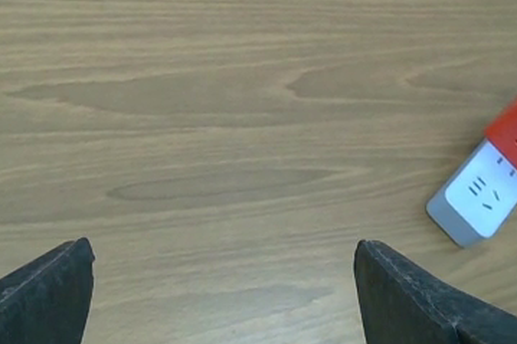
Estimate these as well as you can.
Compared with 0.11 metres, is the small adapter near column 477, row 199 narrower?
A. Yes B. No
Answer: A.
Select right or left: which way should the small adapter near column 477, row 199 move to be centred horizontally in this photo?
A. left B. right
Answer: A.
